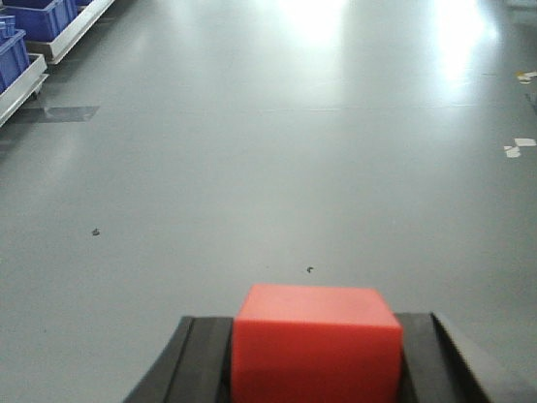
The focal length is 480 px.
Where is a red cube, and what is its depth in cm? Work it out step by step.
Location: (315, 375)
Endpoints: (232, 374), (399, 374)
Span in pixels = 399 − 232 = 167 px
True span ≈ 3.4 cm
Distance = focal length × true span ÷ span in pixels = 480 × 3.4 ÷ 167 = 9.8 cm
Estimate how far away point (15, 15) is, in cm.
217.9
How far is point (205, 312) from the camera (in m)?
1.339
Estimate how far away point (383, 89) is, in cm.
214.8
